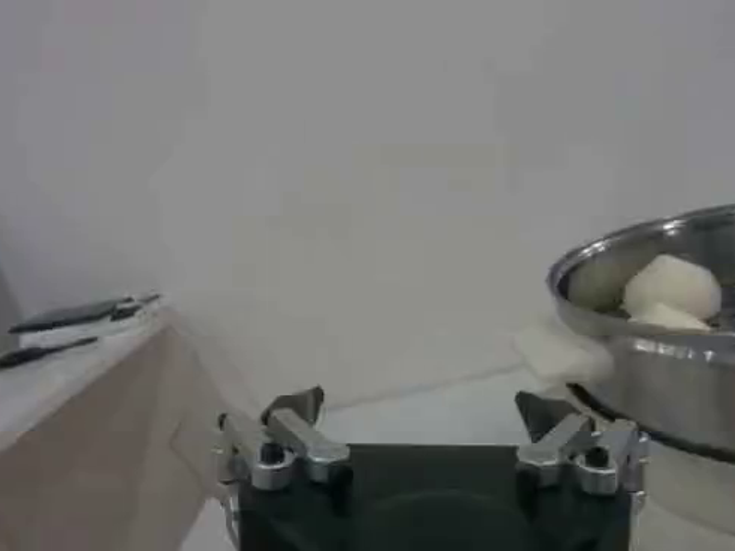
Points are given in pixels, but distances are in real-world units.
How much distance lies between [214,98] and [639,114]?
550 millimetres

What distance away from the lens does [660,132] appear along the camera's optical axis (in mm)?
607

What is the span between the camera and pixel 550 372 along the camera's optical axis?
0.975 ft

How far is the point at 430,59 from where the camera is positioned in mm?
618

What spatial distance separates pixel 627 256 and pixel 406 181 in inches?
12.12

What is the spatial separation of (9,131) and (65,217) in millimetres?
132

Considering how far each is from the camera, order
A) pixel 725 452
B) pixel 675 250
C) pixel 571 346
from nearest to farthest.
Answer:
pixel 725 452 → pixel 571 346 → pixel 675 250

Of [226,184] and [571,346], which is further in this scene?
[226,184]

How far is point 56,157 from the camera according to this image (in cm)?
70.6

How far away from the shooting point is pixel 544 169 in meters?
0.637

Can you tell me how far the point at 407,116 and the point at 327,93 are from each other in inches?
4.28

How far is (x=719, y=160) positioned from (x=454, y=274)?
0.372 m

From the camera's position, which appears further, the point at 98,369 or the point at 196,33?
the point at 196,33

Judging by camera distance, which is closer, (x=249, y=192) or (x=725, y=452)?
(x=725, y=452)

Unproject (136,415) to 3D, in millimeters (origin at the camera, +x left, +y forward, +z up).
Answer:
(364, 803, -222)

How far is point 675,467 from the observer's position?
0.273 metres

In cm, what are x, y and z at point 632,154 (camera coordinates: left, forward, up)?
(-34.5, 61.9, 15.7)

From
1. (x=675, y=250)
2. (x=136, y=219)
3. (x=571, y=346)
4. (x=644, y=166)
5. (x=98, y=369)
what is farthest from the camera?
(x=136, y=219)

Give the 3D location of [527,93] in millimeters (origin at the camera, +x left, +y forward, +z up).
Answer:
(-205, 615, 231)

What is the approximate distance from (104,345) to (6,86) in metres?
0.379

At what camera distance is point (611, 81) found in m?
0.598

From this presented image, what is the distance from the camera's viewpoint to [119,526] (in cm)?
86.5

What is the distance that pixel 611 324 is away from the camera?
0.909 feet
